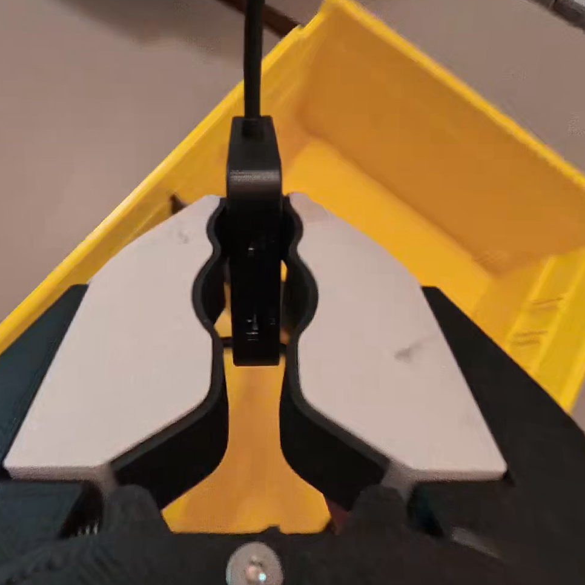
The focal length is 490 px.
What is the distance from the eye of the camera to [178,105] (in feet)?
1.072

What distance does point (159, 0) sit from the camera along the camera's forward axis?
1.109 ft

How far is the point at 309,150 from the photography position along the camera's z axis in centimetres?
34.5

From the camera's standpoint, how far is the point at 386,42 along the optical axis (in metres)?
0.256

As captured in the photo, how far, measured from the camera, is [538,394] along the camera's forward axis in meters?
0.079

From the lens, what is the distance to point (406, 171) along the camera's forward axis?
32.7cm

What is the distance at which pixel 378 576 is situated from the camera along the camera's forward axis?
55 mm

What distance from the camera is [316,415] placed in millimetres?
74

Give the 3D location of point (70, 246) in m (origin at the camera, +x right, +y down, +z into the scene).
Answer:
(-0.140, -0.031, 0.293)

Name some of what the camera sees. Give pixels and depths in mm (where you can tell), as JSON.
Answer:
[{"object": "yellow bin", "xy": [397, 143], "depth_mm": 312}, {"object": "black cable plug", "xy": [254, 250]}]
